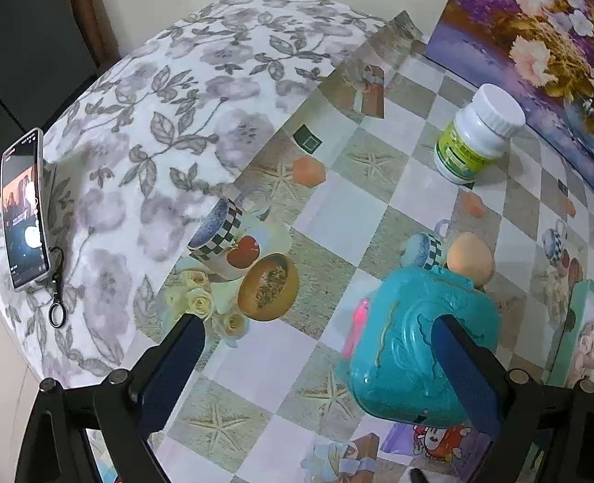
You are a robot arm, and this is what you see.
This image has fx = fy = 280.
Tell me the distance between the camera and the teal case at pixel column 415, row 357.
around 12.0cm
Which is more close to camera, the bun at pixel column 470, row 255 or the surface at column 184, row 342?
the surface at column 184, row 342
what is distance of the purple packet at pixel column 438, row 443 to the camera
around 16.0cm
